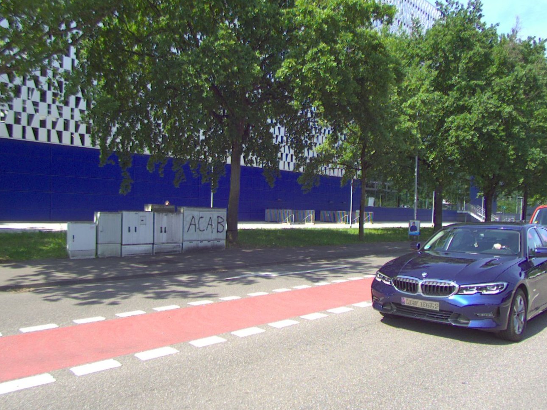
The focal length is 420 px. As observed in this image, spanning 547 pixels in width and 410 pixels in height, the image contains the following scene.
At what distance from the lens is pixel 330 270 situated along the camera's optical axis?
12.4 metres

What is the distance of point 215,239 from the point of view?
16.2 meters

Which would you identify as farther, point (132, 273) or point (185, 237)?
point (185, 237)

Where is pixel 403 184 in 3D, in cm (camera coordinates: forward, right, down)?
(3559, 1047, -157)

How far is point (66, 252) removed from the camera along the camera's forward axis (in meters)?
12.3

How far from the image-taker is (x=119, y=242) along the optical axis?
13.3 meters

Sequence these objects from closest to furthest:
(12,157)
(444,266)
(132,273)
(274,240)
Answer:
(444,266)
(132,273)
(274,240)
(12,157)

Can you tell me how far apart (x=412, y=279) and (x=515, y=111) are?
1024 inches

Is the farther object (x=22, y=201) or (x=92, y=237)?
(x=22, y=201)

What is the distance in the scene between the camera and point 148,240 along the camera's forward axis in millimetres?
14021

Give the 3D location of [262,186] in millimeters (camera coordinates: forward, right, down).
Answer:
(38357, -1066, -1599)

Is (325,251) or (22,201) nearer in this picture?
(325,251)

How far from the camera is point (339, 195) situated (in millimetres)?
46745

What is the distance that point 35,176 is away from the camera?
24523 mm

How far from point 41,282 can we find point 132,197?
21.1 metres

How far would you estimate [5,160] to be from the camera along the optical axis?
23.4 metres

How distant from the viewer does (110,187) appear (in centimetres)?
2798

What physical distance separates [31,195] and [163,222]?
14756mm

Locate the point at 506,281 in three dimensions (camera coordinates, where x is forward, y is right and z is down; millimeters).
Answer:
(5307, 2763, 887)

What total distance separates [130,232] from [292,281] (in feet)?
20.6

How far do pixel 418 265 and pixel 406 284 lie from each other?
39 centimetres

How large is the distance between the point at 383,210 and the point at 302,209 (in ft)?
49.3

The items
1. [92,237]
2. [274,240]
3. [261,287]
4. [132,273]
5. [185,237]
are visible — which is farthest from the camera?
[274,240]
